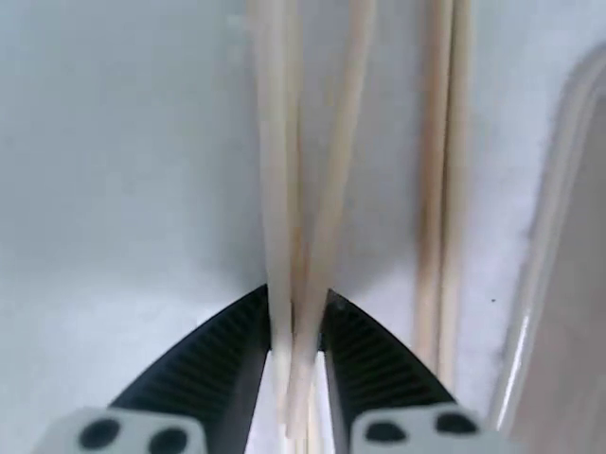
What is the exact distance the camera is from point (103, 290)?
0.455 ft

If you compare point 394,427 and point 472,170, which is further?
point 472,170

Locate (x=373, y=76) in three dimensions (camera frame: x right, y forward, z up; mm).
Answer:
(18, 124, 44)

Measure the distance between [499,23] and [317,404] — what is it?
5.14 inches

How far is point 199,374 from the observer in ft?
0.31

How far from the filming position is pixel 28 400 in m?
0.15

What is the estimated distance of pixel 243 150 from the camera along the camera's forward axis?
0.13 m

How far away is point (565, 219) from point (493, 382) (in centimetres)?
5.9

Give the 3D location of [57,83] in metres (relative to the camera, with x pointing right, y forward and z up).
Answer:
(-0.070, 0.118, 0.040)

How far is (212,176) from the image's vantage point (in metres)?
0.13

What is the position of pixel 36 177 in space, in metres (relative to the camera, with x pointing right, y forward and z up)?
(-0.081, 0.125, 0.015)

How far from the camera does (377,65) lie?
123 mm

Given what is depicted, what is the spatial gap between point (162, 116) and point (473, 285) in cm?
11.3

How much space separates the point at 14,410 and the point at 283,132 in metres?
0.14

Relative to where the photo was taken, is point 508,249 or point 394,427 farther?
point 508,249

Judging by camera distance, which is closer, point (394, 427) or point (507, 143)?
point (394, 427)

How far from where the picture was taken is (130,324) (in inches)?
5.65

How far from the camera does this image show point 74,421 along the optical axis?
0.08m

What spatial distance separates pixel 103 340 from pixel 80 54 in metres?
0.09

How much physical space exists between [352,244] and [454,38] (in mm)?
67

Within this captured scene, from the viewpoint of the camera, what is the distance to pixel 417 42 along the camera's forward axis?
0.12 metres
